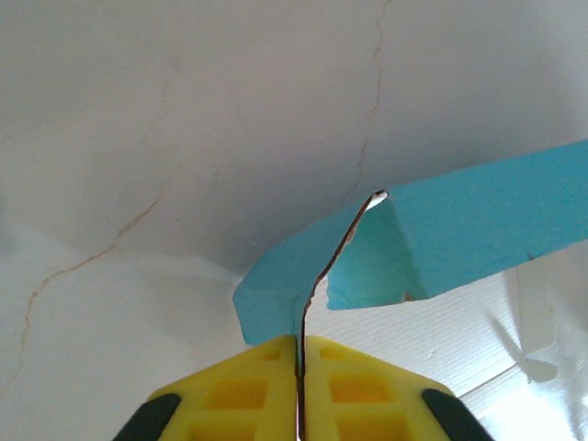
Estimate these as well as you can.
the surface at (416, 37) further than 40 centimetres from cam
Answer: no
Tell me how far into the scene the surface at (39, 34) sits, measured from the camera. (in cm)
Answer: Roughly 15.1 centimetres.
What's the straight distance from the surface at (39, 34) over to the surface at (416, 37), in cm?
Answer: They're about 20.3 centimetres apart.
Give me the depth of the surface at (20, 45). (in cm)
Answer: About 14.9 centimetres from the camera.
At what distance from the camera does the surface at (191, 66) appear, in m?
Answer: Approximately 0.176 metres.
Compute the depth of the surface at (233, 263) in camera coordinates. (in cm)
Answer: The surface at (233, 263) sits about 19.7 centimetres away.
